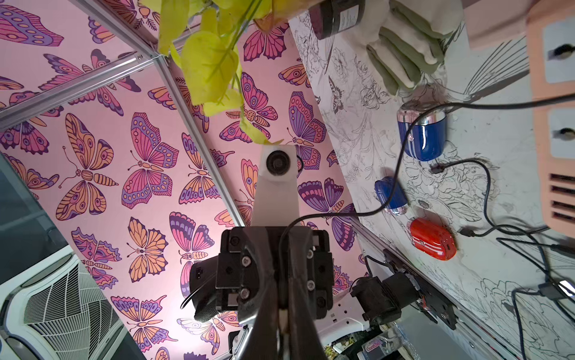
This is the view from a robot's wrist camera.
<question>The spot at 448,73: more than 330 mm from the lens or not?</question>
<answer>no</answer>
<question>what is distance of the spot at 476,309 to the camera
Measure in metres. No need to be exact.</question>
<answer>approximately 0.33 m</answer>
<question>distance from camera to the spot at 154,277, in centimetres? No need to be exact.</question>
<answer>approximately 75 cm</answer>
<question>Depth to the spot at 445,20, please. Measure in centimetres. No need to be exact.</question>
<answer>approximately 19 cm</answer>
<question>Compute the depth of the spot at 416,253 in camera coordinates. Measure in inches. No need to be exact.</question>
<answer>approximately 17 in</answer>
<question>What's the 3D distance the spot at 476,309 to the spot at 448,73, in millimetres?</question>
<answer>approximately 357 mm</answer>
